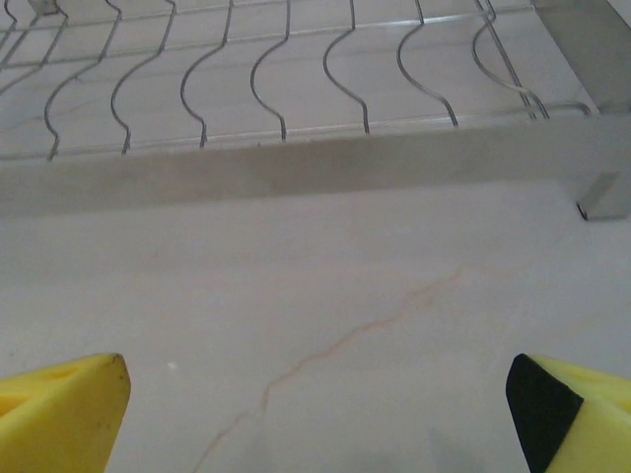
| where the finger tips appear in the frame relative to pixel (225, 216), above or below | Below. |
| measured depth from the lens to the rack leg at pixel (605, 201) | 17.1 centimeters. |
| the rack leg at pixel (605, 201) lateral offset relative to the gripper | 12.8 centimeters to the right. |
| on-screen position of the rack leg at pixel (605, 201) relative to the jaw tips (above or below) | Above. |
